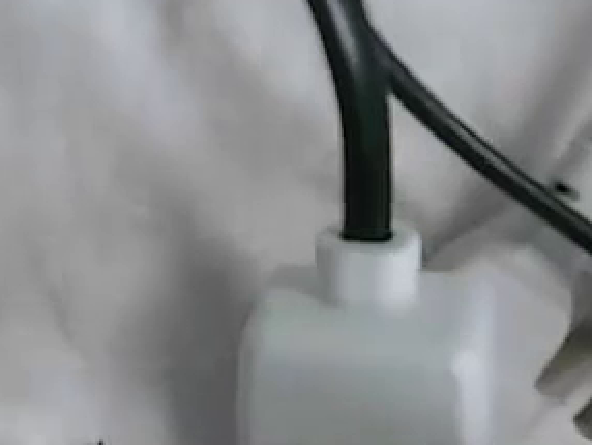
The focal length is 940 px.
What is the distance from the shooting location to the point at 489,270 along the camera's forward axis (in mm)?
127

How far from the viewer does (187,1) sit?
0.110 meters

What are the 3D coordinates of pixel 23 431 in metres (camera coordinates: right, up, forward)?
(-0.037, -0.029, 0.124)

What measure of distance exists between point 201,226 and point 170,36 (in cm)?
2.4

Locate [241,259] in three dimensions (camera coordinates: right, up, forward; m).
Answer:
(-0.007, -0.005, 0.121)

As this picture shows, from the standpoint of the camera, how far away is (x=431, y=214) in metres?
0.128

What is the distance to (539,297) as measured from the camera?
13.0 cm

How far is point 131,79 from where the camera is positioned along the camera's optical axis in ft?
0.367

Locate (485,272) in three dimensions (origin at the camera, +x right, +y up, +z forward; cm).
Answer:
(2.4, -0.7, 12.7)

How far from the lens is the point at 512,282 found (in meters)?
0.128

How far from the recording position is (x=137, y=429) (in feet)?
0.412

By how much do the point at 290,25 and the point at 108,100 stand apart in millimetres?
23

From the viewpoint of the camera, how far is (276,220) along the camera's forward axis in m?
0.120

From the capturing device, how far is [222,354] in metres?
0.125
